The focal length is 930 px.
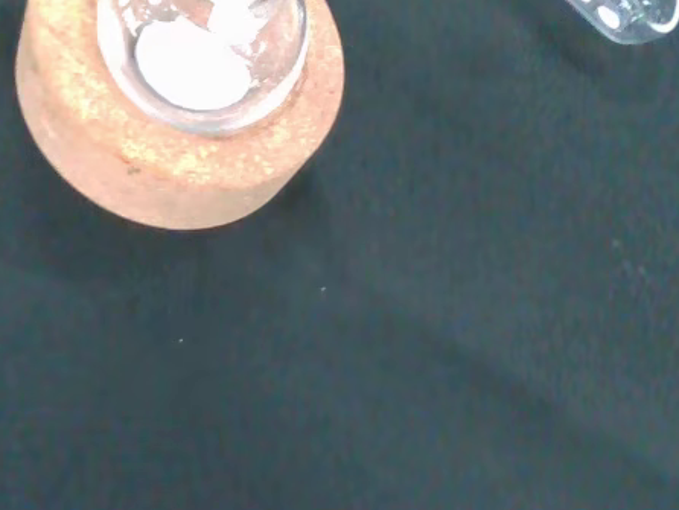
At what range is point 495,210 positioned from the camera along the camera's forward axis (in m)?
0.288

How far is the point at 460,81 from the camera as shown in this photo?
0.298 meters

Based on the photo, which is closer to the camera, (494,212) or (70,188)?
(70,188)

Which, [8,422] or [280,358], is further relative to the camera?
[280,358]

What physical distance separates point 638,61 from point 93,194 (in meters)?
0.205

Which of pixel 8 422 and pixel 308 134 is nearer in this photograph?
pixel 8 422

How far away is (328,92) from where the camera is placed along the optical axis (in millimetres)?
239

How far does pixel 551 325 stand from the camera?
0.284m

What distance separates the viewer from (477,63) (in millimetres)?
304

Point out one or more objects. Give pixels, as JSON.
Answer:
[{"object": "cork ring", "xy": [172, 151]}]

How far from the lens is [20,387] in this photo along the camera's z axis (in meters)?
0.212

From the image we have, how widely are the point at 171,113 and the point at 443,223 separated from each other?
0.097 metres

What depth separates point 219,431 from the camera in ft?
0.749

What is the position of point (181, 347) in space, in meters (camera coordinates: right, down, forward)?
(-0.039, 0.023, 0.231)

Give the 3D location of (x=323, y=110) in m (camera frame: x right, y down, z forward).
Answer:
(-0.004, -0.037, 0.236)

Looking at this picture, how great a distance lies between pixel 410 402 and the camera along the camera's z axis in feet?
0.834

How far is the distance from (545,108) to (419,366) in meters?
0.105

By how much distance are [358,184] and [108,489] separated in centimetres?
11.1
